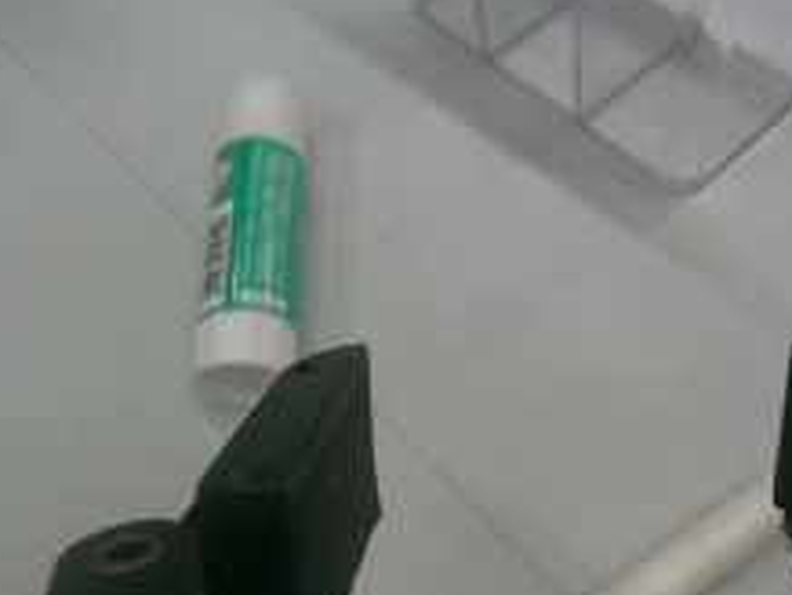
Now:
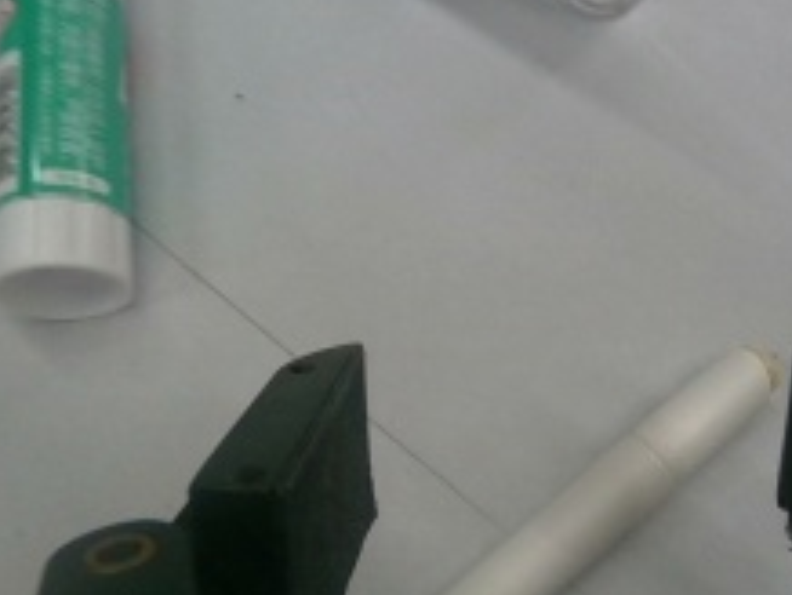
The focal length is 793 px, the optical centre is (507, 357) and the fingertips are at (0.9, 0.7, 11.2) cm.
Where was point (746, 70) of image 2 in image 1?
out of view
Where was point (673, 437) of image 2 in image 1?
[719, 537]
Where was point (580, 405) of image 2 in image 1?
[643, 507]
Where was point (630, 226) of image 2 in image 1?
[693, 363]
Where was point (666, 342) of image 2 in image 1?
[718, 460]
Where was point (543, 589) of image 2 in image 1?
out of view
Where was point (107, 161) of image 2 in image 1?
[286, 286]
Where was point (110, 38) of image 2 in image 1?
[296, 192]
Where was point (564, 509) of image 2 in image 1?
[624, 590]
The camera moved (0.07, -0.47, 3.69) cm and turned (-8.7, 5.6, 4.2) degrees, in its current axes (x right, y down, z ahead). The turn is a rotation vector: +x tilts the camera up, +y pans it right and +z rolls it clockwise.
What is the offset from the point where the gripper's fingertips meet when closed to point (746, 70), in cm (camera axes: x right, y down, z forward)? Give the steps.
Match in image 1: out of view, so can't triangulate
Depth ≈ 17.9 cm
Right of the camera = (x - centre x) · depth / focal length = (746 - 507) · 17.9 / 793 = 5.4 cm
Down from the camera = (y - centre y) · depth / focal length = (70 - 357) · 17.9 / 793 = -6.5 cm
Offset = (right, down, depth) - fingertips = (5.4, -6.5, 17.9) - (0.9, 0.7, 11.2) = (4.5, -7.2, 6.7) cm
Would closing now pinch that exact spot? no
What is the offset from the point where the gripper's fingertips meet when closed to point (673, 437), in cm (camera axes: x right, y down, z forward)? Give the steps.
Match in image 1: (719, 537)
Lens distortion: small
Without the rotation = (719, 537) rotated by (8.7, -5.6, -4.2) degrees = (642, 399)
Shift in y = 399 - 437 = -38 px
Pixels from centre = 399 - 357 = 42 px
Depth = (focal length · move down - pixels from centre · move ahead) / shift = (793 · (-0.47) - 42 · 3.69) / (-38) = (-372.71 - 154.98) / (-38) = -527.69 / (-38) = 13.9 cm
Right of the camera = (x - centre x) · depth / focal length = (673 - 507) · 13.9 / 793 = 2.9 cm
Down from the camera = (y - centre y) · depth / focal length = (437 - 357) · 13.9 / 793 = 1.4 cm
Offset = (right, down, depth) - fingertips = (2.9, 1.4, 13.9) - (0.9, 0.7, 11.2) = (2.0, 0.7, 2.7) cm
Would closing now pinch that exact spot? no
